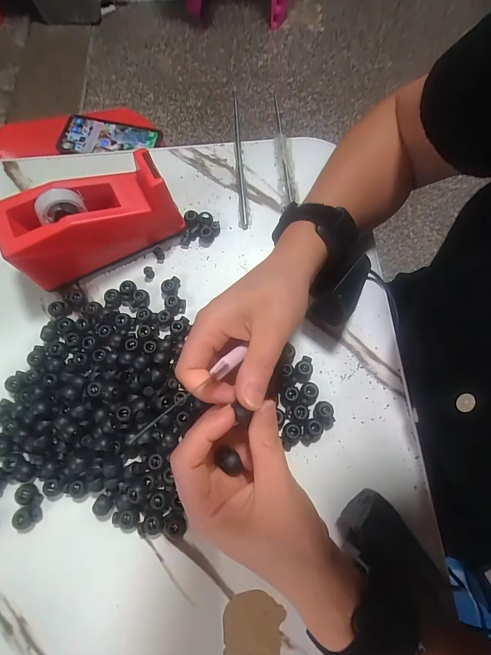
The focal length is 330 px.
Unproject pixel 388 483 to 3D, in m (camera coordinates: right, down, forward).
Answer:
(0.117, 0.127, 0.270)

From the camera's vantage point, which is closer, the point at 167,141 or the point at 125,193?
the point at 125,193

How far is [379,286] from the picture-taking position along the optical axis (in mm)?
318

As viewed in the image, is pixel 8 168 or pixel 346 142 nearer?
pixel 346 142

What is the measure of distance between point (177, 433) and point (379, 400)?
6.92 inches

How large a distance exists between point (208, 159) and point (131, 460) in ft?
1.051

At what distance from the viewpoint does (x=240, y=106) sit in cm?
133.2

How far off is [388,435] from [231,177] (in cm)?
30.2

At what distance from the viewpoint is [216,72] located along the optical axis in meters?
1.363

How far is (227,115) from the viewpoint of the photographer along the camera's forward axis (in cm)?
132.3

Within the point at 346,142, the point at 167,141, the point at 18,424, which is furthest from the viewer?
the point at 167,141

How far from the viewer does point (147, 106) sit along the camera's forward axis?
1.288 meters

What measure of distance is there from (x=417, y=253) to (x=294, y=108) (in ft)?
2.609

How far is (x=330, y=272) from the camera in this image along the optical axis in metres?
0.260

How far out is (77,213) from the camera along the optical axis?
0.274 m

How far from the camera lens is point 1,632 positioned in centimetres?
23.7

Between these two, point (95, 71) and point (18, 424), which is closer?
point (18, 424)

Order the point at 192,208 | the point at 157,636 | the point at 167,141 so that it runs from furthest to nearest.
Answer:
the point at 167,141, the point at 192,208, the point at 157,636

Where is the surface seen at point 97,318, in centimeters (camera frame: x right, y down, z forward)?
(-13.6, -0.8, 30.2)

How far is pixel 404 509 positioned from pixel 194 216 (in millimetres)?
321

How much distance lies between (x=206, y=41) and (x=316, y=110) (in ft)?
1.747

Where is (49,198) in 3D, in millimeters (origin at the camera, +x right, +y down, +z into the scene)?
(-158, -103, 264)

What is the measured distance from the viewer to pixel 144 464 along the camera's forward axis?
0.261 meters
